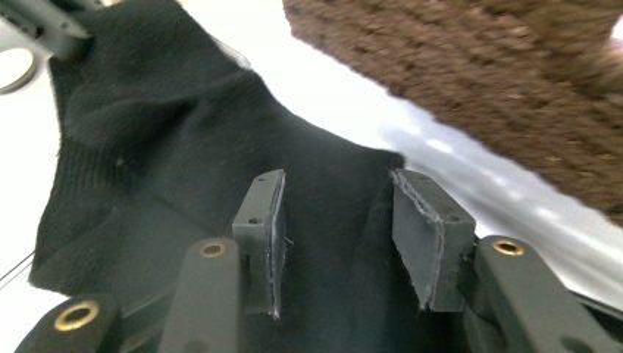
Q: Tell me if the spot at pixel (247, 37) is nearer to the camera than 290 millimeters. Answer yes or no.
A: Yes.
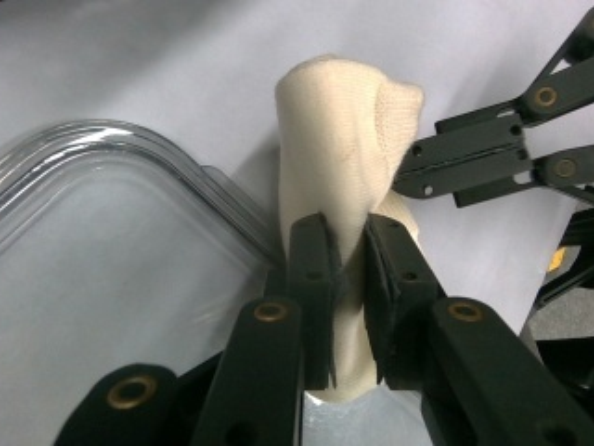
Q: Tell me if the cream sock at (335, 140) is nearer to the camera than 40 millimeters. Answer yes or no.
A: No.
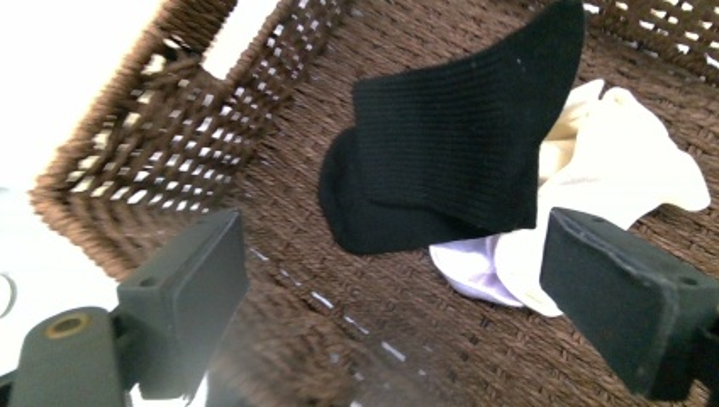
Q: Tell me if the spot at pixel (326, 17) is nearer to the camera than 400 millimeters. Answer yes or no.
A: Yes.
